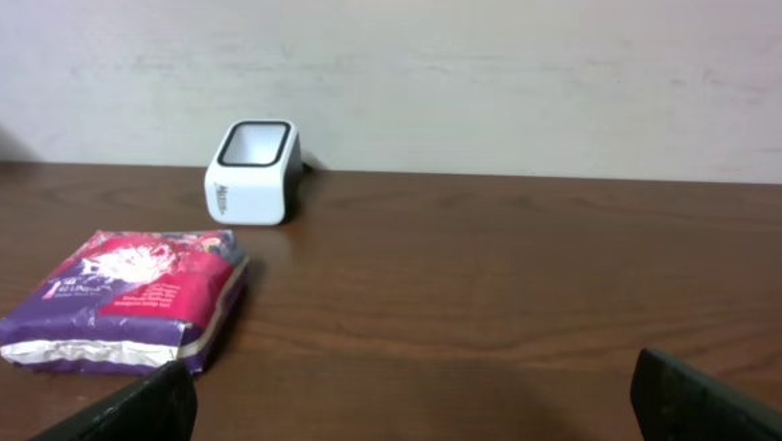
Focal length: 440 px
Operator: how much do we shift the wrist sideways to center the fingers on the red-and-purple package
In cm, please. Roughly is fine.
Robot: left 19 cm
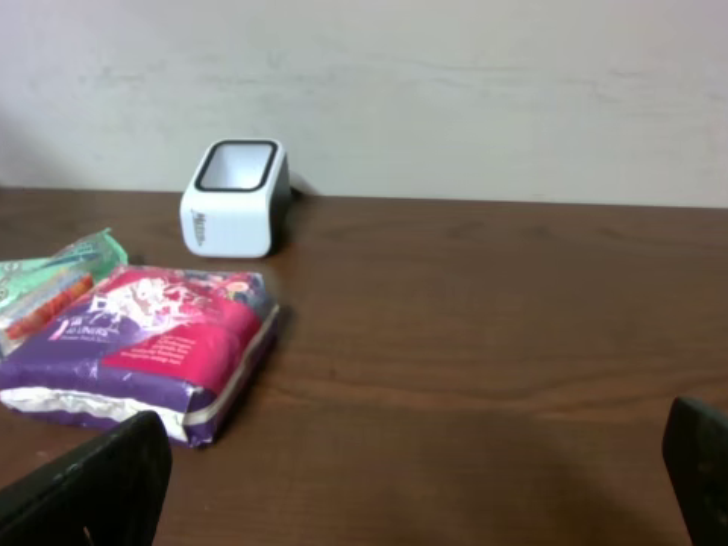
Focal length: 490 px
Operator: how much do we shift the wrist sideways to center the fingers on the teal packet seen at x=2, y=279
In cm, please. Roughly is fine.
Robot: left 33 cm
